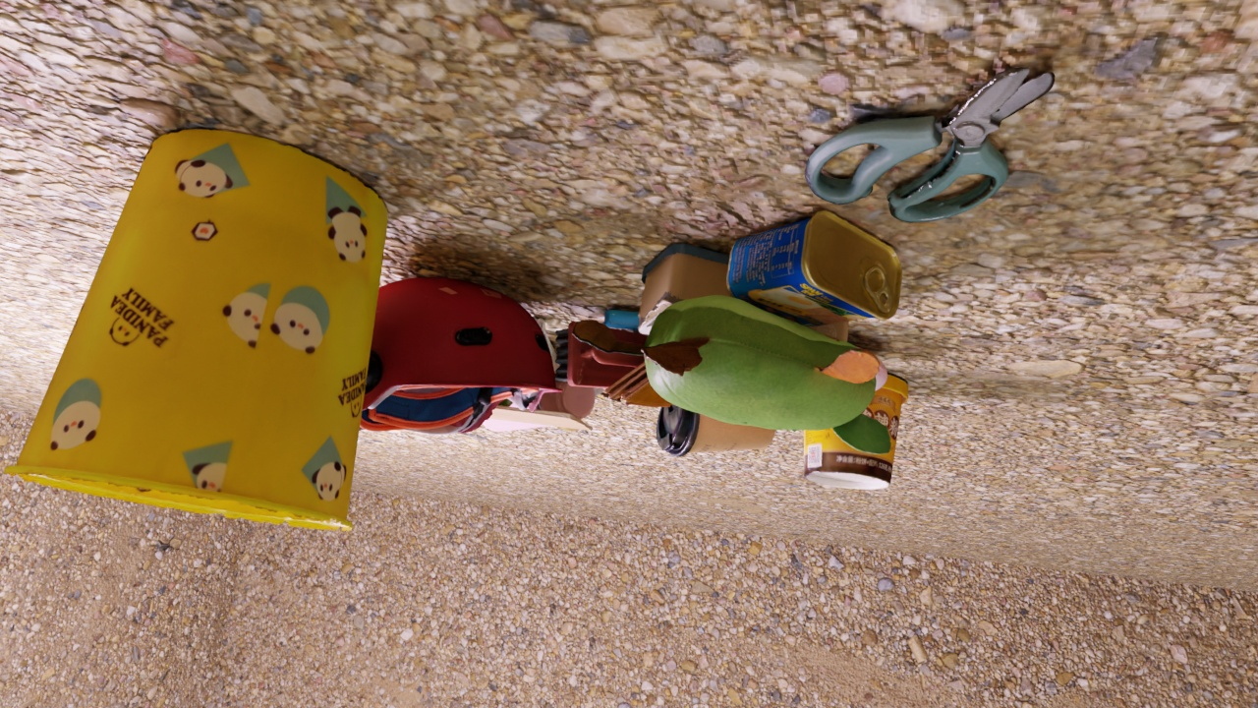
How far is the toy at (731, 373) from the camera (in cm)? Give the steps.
Opposite edges: (572, 329), (890, 436)
Real size parallel to the image plane ≈ 24.8 cm
Size in pixels = √((890 − 572)² + (436 − 329)²) = 336 px
Focal length ≈ 900 px
Distance from the camera = focal length × real size ÷ size in pixels = 900 × 24.8 ÷ 336 = 66.4 cm
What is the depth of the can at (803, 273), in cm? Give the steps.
Opposite edges: (728, 266), (902, 266)
Real size parallel to the image plane ≈ 12.8 cm
Size in pixels = 902 − 728 = 174 px
Distance from the camera = focal length × real size ÷ size in pixels = 900 × 12.8 ÷ 174 = 66.2 cm
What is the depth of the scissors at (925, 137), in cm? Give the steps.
Opposite edges: (805, 172), (1052, 85)
Real size parallel to the image plane ≈ 14.7 cm
Size in pixels = √((1052 − 805)² + (172 − 85)²) = 262 px
Distance from the camera = focal length × real size ÷ size in pixels = 900 × 14.7 ÷ 262 = 50.5 cm
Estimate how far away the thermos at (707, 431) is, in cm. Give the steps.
Opposite edges: (658, 415), (771, 443)
Real size parallel to the image plane ≈ 14.5 cm
Size in pixels = √((771 − 658)² + (443 − 415)²) = 116 px
Distance from the camera = focal length × real size ÷ size in pixels = 900 × 14.5 ÷ 116 = 112.5 cm
